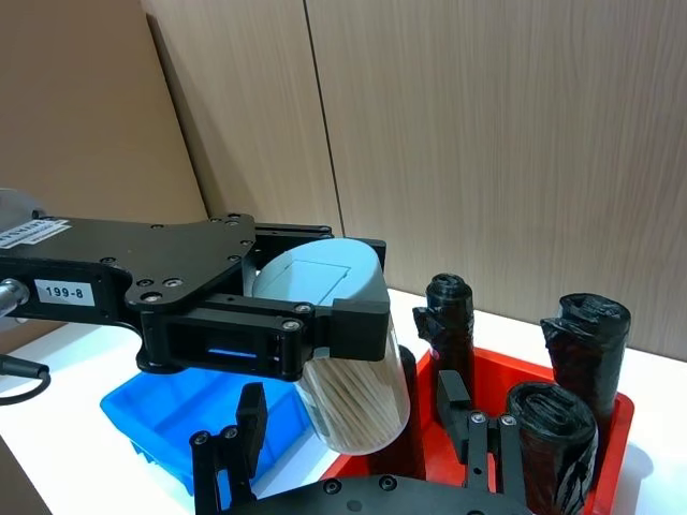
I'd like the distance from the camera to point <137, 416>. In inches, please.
17.9 in
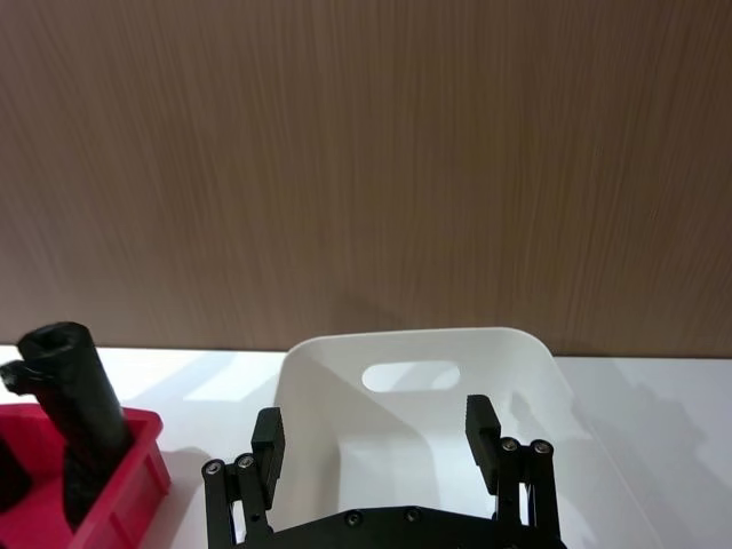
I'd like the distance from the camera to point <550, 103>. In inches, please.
13.8 in
